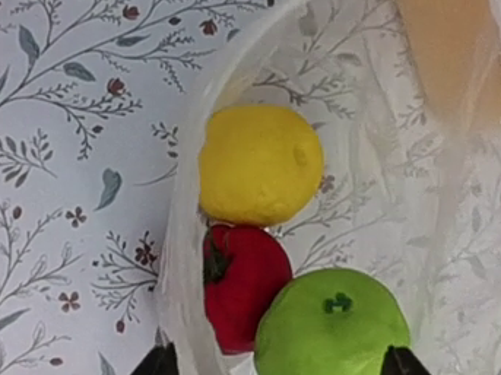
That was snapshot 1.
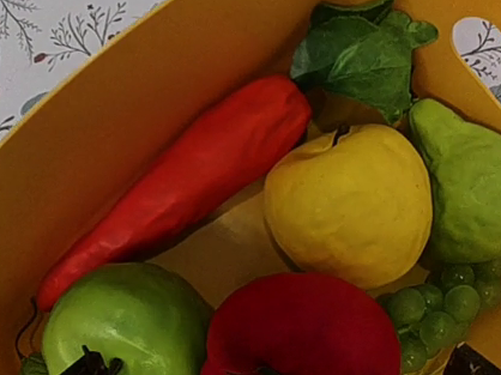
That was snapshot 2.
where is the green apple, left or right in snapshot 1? right
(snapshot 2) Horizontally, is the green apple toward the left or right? left
